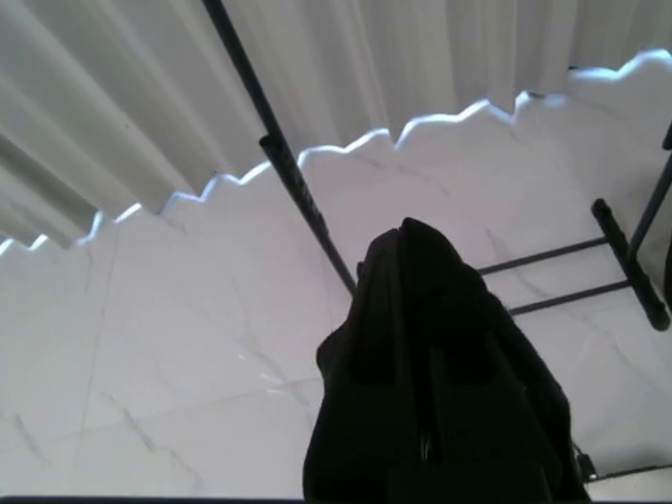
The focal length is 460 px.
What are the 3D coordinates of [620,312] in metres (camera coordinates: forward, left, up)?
(1.119, -0.733, -0.156)

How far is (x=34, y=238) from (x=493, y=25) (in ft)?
5.804

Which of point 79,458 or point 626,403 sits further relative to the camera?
point 79,458

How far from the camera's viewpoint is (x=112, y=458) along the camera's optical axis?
1.286 meters

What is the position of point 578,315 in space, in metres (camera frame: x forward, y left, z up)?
(1.145, -0.635, -0.166)

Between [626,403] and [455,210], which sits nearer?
[626,403]

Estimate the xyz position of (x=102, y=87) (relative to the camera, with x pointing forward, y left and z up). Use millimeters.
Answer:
(1303, 647, 460)

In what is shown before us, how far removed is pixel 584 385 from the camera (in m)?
1.059

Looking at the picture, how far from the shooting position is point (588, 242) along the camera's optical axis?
1.227 metres

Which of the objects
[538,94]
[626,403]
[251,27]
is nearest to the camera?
[626,403]

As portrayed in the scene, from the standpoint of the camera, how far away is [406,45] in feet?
4.343

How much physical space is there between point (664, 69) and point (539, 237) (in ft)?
2.547

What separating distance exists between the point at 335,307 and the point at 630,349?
0.776 m

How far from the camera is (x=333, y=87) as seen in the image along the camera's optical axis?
1.416m

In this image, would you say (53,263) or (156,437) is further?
(53,263)

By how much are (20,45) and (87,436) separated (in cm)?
106.5

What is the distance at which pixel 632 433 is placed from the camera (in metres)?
0.984

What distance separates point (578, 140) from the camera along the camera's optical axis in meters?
1.409

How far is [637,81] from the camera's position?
1450 millimetres

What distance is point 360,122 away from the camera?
5.135 feet

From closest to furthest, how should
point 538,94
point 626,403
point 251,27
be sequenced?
point 626,403 → point 251,27 → point 538,94

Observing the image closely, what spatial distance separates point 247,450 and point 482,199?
989 mm

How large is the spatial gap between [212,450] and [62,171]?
3.331 feet
